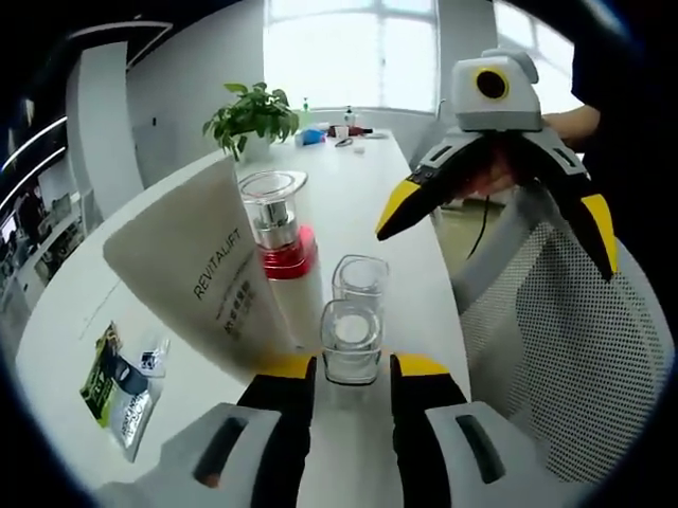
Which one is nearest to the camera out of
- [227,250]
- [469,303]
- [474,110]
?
[227,250]

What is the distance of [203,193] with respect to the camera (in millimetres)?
56

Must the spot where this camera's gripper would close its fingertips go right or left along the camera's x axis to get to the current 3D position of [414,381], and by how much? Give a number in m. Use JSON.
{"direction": "right", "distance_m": 0.031}

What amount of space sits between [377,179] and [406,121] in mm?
1767

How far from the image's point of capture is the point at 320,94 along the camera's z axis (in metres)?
1.828

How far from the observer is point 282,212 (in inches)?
4.07

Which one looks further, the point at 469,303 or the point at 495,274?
the point at 469,303

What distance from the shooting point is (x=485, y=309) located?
219 millimetres

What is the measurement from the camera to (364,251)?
32.9 cm

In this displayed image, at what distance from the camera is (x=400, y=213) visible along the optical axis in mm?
149

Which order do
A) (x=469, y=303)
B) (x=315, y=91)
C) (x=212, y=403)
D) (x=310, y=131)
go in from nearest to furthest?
1. (x=212, y=403)
2. (x=469, y=303)
3. (x=310, y=131)
4. (x=315, y=91)

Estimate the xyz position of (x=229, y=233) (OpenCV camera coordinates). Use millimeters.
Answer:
(-39, -7, 69)

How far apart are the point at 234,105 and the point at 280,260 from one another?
0.885 meters

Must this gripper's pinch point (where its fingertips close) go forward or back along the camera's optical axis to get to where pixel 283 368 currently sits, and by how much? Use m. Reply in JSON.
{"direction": "back", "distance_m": 0.034}

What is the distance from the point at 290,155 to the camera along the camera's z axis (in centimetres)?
84.7

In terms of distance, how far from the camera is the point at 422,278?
0.923 ft

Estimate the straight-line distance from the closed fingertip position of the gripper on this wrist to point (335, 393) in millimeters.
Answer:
86

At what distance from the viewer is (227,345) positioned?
0.068m

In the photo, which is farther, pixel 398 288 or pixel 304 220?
pixel 304 220

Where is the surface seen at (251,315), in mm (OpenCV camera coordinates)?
(-37, 25, 83)

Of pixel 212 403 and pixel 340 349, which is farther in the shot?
pixel 212 403

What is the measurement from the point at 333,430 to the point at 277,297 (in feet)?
0.415

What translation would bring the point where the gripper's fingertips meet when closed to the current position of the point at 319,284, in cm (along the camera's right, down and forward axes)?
(-1.3, -3.1, 1.8)

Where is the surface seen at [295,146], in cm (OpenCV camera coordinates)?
(-24.1, -53.1, 99.9)

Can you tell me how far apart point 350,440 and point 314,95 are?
2.456m

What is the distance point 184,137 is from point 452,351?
3224 millimetres
